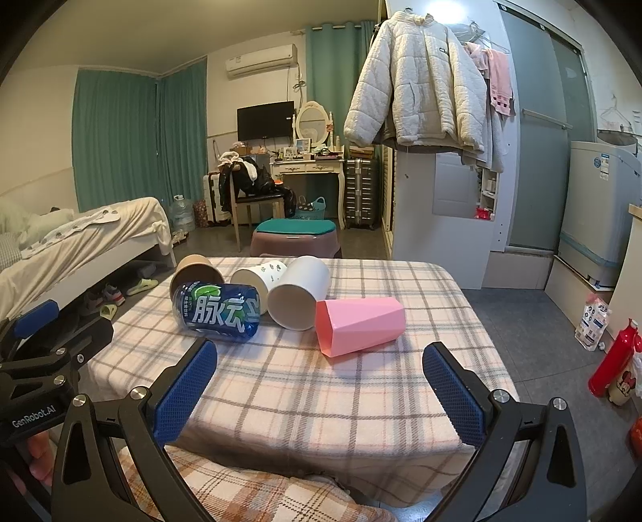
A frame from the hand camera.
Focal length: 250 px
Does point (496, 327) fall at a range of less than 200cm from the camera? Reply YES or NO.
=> YES
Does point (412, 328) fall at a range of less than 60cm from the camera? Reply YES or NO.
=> YES
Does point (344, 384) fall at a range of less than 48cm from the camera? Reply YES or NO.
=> YES
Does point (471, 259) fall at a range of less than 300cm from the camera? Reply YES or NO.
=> YES
